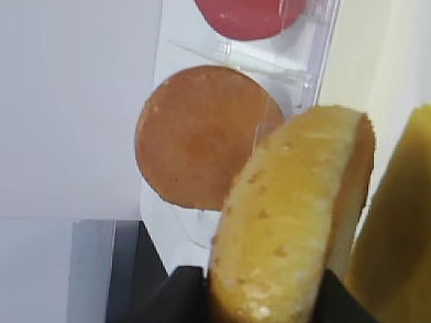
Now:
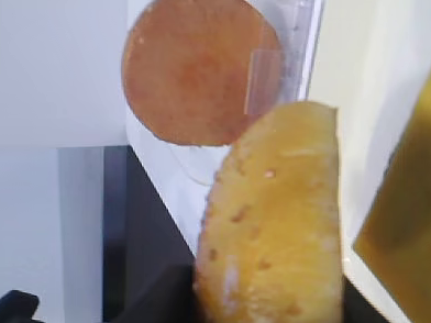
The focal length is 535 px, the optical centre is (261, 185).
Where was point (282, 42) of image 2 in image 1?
[285, 117]
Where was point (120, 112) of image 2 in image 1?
[134, 189]
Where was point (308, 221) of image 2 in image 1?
moved
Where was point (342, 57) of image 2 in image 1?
hidden
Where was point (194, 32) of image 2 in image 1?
[204, 104]
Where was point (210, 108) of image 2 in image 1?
[215, 174]
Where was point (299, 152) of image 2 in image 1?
moved
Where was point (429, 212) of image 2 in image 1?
[405, 257]
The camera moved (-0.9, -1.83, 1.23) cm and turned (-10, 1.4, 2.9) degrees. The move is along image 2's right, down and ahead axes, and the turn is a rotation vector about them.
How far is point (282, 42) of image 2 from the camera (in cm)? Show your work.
In image 1: (285, 117)
Lens distortion: small
Corrected for the turn = (285, 117) rotated by (10, -1.4, -2.9) degrees = (267, 18)
Disparity in y = 18 − 42 = -24 px
Pixels from centre = 18 − 185 = -167 px
Depth = (focal length × move down − pixels from centre × move ahead) / disparity = (535 × (-1.83) − (-167) × 1.23) / (-24) = (-979.05 − (-205.41)) / (-24) = -773.64 / (-24) = 32.2 cm
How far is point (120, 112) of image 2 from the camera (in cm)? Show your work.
In image 1: (134, 189)
Lens distortion: small
Corrected for the turn = (134, 189) rotated by (10, -1.4, -2.9) degrees = (116, 101)
Disparity in y = 101 − 112 = -11 px
Pixels from centre = 101 − 185 = -84 px
Depth = (focal length × move down − pixels from centre × move ahead) / disparity = (535 × (-1.83) − (-84) × 1.23) / (-11) = (-979.05 − (-103.32)) / (-11) = -875.73 / (-11) = 79.6 cm
